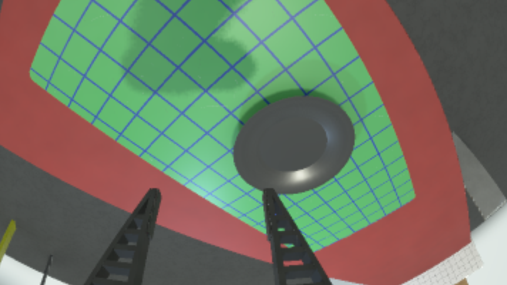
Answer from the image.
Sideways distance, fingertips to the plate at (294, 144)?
The left/right displacement of the plate relative to the tool tip is 10 cm right.

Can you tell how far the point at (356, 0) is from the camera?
The estimated depth of the point at (356, 0) from the camera is 19 cm.

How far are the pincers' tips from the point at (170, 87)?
From the end effector fingertips to the point at (170, 87) it is 17 cm.

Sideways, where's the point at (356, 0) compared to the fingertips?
Compared with the fingertips, the point at (356, 0) sits off to the side by 14 cm right.

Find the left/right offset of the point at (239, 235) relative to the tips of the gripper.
The side offset from the fingertips to the point at (239, 235) works out to 3 cm right.

